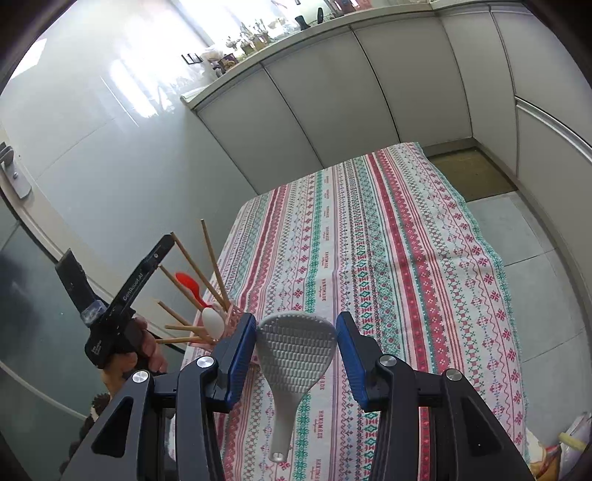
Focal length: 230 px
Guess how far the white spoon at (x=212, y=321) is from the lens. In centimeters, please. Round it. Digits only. 27
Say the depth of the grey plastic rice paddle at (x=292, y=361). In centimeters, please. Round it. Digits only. 11
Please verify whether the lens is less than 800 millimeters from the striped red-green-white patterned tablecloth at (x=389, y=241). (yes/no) Yes.
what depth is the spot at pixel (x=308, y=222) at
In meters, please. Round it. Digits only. 0.53
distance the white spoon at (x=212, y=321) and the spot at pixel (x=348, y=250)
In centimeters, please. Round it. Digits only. 27
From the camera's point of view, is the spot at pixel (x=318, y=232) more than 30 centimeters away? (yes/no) Yes.
